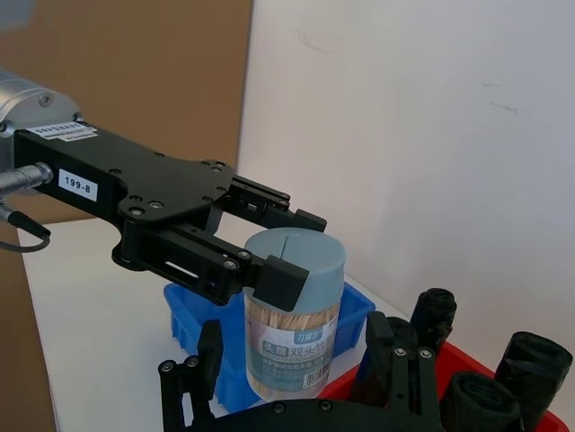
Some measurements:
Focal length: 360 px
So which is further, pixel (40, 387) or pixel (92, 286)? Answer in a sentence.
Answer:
From the camera's viewpoint, the farther of pixel (40, 387) and pixel (92, 286) is pixel (40, 387).
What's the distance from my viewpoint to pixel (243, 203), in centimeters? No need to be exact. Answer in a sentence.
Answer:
From the look of it, pixel (243, 203) is 20 centimeters from the camera.
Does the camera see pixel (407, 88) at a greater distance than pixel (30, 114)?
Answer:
Yes
